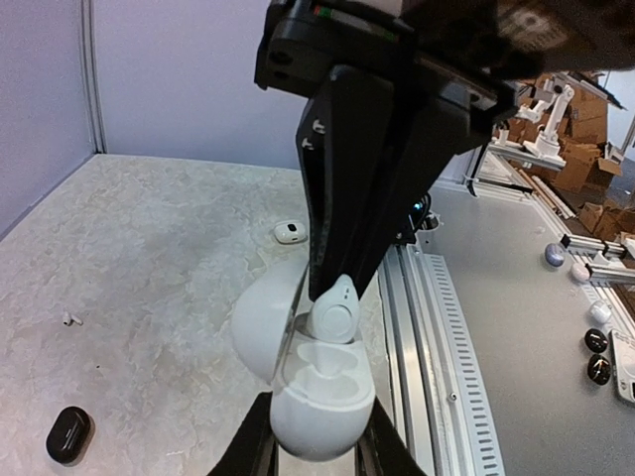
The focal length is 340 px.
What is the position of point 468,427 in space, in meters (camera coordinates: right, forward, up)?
(0.179, 0.321, -0.226)

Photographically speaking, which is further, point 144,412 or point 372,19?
point 144,412

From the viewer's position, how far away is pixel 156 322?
39.6cm

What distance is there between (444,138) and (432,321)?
1.327 ft

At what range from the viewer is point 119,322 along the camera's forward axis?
1.262 ft

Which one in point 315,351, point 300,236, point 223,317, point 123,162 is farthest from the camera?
point 123,162

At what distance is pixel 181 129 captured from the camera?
0.791m

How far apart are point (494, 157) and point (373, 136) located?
1184mm

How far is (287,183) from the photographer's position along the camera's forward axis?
72.0 cm

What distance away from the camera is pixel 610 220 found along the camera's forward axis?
2.225 metres

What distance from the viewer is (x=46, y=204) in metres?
0.560

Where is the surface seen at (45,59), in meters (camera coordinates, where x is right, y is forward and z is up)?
(-0.599, 0.515, 0.388)

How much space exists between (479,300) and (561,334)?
0.164 meters

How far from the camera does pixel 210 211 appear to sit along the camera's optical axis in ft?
1.990

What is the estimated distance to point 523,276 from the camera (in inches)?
22.00

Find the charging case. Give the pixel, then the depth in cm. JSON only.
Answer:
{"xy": [322, 402], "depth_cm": 6.6}

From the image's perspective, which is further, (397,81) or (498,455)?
(498,455)

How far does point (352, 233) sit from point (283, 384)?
0.053m
